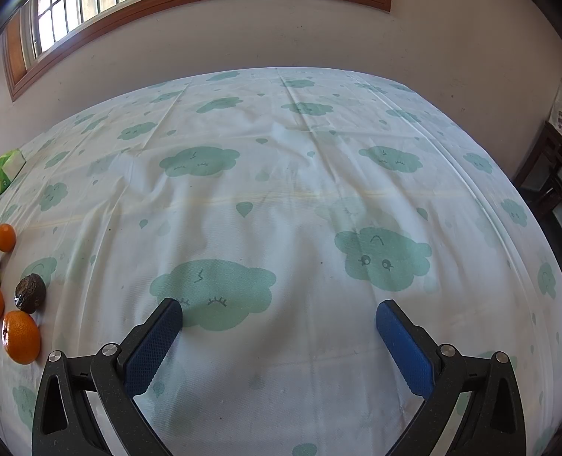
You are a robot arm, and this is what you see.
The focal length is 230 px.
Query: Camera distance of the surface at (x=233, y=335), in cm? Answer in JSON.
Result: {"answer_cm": 10.3}
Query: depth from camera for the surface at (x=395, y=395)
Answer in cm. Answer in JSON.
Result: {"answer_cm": 8.1}
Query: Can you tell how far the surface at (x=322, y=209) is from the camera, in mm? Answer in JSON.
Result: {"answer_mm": 155}
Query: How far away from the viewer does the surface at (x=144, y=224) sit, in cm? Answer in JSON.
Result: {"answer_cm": 14.5}
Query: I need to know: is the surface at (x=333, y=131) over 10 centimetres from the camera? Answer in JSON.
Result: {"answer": true}
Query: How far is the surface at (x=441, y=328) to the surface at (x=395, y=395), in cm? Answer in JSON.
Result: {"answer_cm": 5.0}
